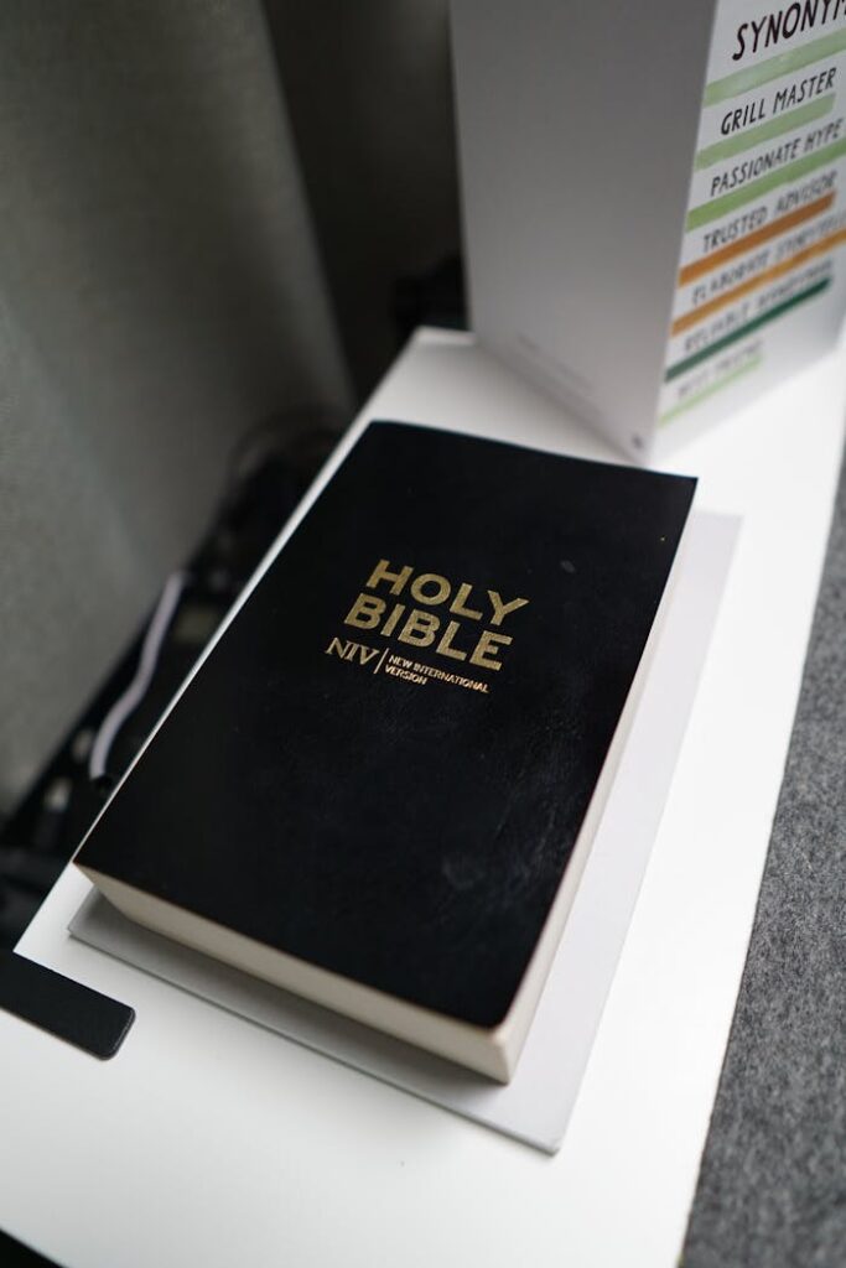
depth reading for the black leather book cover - 0.34 meters
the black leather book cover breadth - 0.13 meters
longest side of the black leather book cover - 0.19 meters
